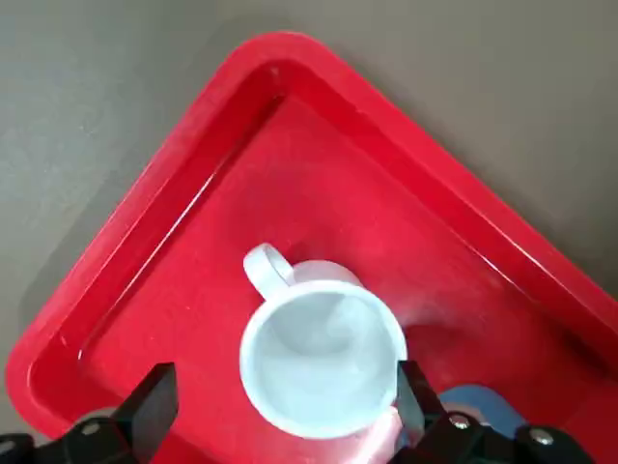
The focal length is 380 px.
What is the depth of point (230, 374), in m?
0.240
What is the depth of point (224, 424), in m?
0.245
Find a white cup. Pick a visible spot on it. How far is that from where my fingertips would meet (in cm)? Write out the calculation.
Where the fingertips would meet: at (289, 364), depth ≈ 15.6 cm
White cup: at (323, 345), depth ≈ 22.1 cm
Forward = object depth − fingertip depth = 22.1 − 15.6 = 6.5 cm
Right of the fingertips ≈ 1.6 cm
Down from the fingertips ≈ 1.1 cm
Total distance = √(forward² + right² + down²) = √(6.5² + 1.6² + 1.1²) = 6.8 cm
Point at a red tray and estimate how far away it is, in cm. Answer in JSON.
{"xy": [288, 155], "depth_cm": 22.0}
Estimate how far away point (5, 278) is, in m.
0.226
